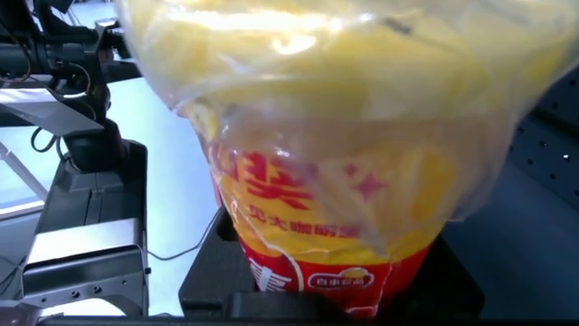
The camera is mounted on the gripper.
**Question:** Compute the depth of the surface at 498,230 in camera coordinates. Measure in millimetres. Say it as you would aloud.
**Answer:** two hundred seventy-three millimetres

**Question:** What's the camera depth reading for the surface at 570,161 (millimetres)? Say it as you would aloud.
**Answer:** two hundred fifty-seven millimetres

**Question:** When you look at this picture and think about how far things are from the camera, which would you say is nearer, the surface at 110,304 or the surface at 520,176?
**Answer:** the surface at 520,176

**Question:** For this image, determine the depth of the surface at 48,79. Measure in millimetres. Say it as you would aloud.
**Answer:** three hundred sixty-three millimetres

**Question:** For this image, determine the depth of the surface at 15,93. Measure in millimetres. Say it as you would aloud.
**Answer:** three hundred forty-four millimetres

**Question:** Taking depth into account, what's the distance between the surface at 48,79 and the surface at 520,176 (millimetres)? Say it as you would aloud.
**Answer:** five hundred forty-nine millimetres

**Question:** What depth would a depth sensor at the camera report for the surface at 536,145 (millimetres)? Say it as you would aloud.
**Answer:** two hundred seventy-eight millimetres

